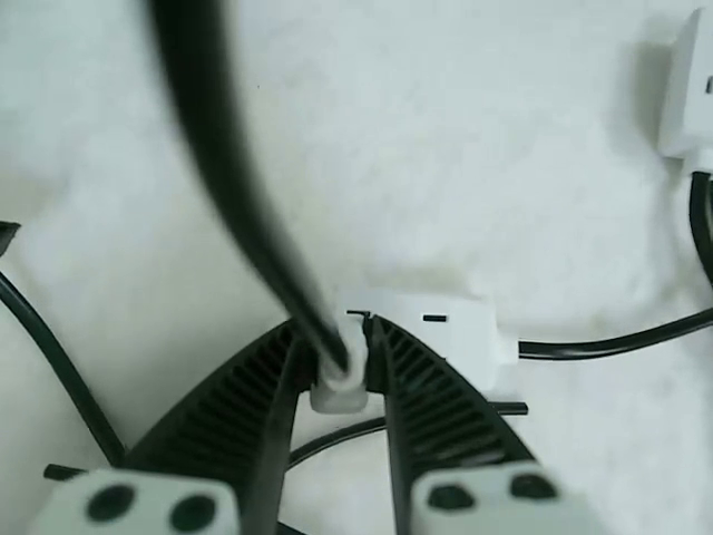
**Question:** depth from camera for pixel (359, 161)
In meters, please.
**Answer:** 0.172

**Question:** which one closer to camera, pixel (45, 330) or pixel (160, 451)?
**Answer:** pixel (160, 451)

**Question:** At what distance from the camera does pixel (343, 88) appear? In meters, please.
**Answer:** 0.179

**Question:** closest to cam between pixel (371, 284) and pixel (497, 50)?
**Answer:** pixel (371, 284)

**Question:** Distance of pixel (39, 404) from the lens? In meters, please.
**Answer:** 0.148

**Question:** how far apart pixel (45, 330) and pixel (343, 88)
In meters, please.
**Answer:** 0.125

